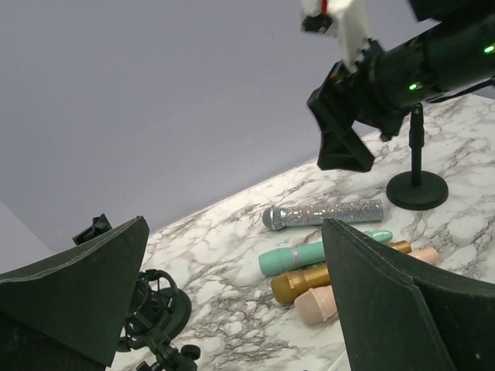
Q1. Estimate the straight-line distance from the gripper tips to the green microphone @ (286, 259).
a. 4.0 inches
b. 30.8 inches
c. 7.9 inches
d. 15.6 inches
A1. d.

